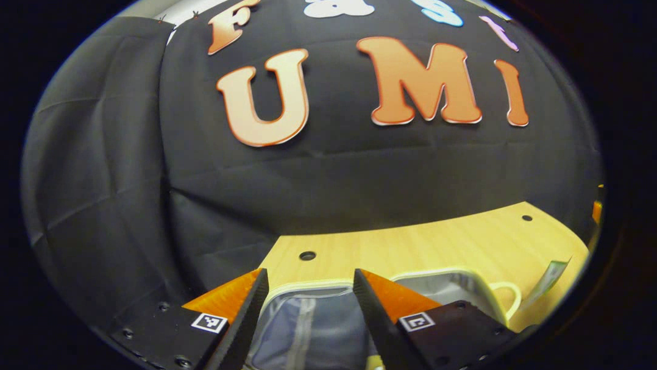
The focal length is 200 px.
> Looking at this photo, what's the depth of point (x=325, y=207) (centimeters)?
About 65.0 cm.
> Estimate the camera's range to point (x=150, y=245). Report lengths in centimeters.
About 47.0 cm.
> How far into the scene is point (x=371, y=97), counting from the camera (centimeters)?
About 50.3 cm.
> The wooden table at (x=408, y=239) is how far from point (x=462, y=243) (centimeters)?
About 19.9 cm.
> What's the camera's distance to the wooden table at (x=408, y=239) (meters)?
About 0.615 m.
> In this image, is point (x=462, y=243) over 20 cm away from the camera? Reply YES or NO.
YES.
